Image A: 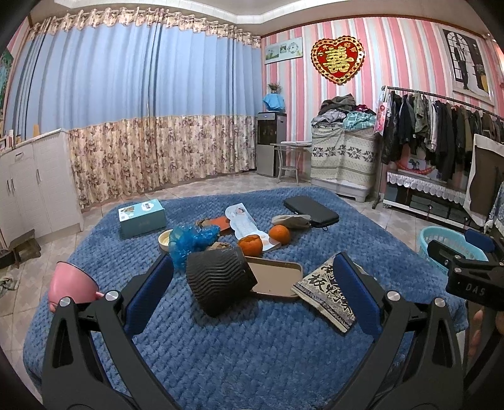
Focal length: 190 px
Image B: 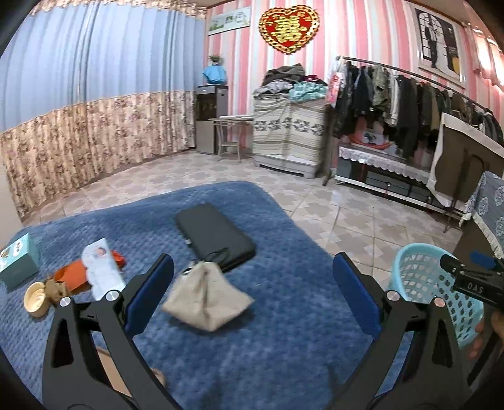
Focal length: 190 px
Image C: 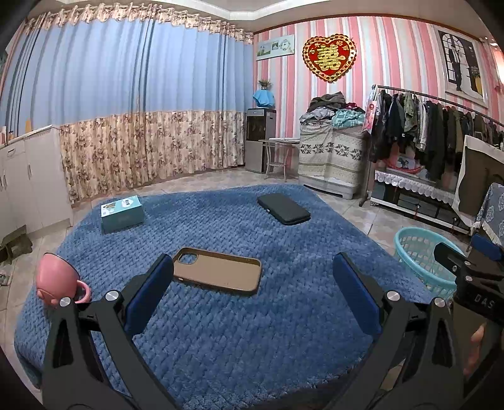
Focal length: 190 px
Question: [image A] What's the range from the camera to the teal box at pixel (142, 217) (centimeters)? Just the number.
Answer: 37.2

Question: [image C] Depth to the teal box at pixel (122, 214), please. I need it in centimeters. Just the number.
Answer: 37.8

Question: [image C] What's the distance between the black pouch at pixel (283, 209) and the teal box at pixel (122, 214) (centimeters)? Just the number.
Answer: 39.4

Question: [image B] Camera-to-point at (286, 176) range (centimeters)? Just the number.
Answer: 201.3

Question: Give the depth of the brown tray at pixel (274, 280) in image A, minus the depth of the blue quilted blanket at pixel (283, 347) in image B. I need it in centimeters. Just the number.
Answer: 11.5

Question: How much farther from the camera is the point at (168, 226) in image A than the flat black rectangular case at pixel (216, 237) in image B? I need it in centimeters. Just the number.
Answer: 12.5

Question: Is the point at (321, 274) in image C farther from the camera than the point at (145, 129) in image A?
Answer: No.

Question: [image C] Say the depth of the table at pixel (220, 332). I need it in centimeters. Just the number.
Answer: 19.1

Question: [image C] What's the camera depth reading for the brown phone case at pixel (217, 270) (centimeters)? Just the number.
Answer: 29.5

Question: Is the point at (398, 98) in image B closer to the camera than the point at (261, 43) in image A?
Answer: Yes.

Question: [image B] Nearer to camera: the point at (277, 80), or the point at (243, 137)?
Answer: point at (277, 80)

